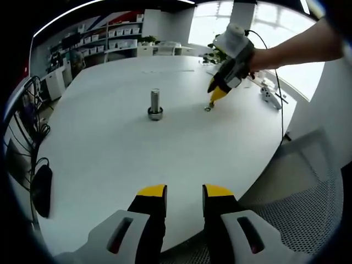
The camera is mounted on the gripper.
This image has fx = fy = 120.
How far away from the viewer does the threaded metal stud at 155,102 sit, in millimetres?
The camera is 234 millimetres from the threaded metal stud at 155,102.
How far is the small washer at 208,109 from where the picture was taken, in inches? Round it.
It's roughly 13 inches from the lens.
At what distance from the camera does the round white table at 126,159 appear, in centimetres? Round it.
Roughly 18 centimetres from the viewpoint.
